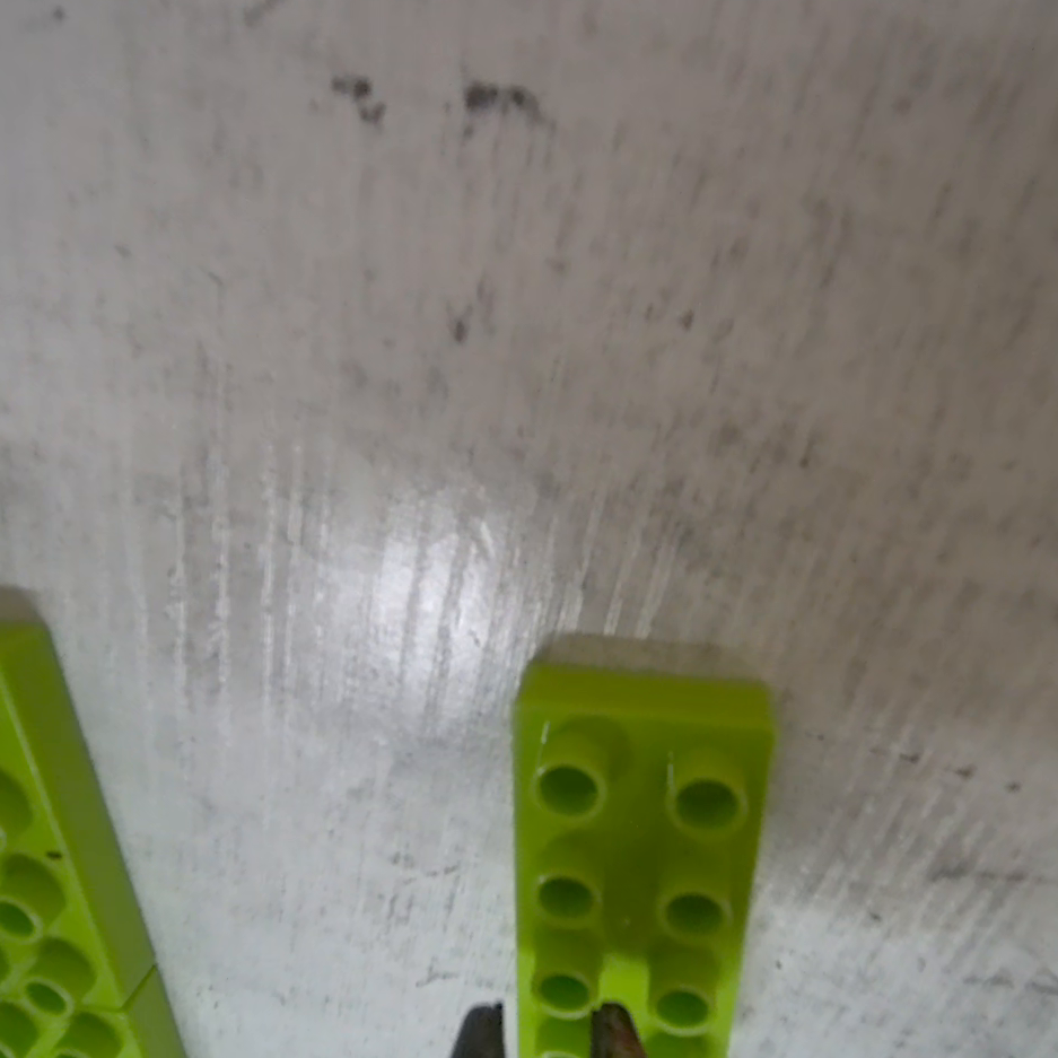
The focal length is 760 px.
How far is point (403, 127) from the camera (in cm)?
7.9
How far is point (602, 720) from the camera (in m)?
0.09
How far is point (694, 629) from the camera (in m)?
0.10
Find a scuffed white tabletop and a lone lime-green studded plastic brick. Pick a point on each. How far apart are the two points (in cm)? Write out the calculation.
Scuffed white tabletop: pixel (619, 314), depth ≈ 8.3 cm
Lone lime-green studded plastic brick: pixel (641, 879), depth ≈ 9.8 cm
Gap in the image plane ≈ 6.2 cm
Depth gap = 9.8 − 8.3 = 1.5 cm
Straight-line distance = √(gap in the image plane² + depth gap²) = √(6.2² + 1.5²) = 6.4 cm
